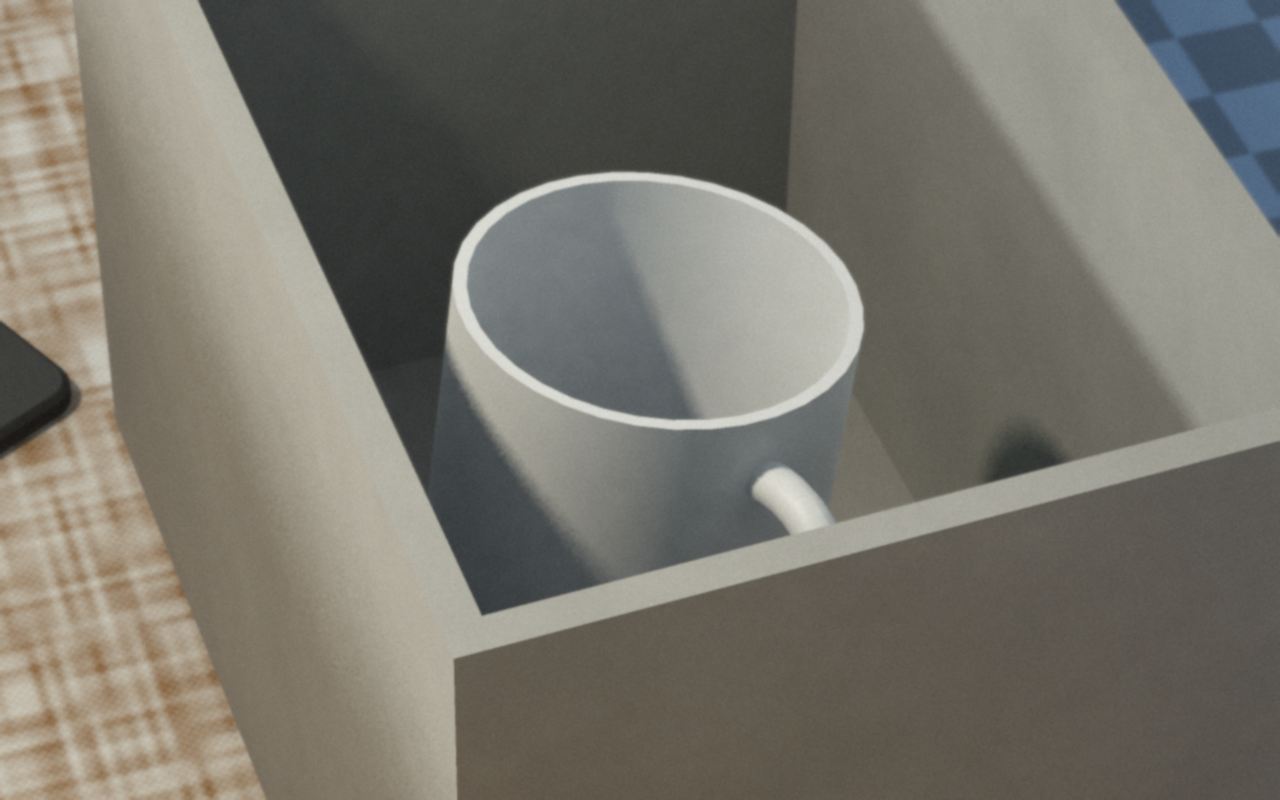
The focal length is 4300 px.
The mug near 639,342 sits 101.2 cm from the camera.
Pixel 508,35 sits 111.1 cm from the camera.
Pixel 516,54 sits 111.6 cm from the camera.
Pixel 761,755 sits 86.7 cm from the camera.
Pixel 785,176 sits 118.2 cm from the camera.
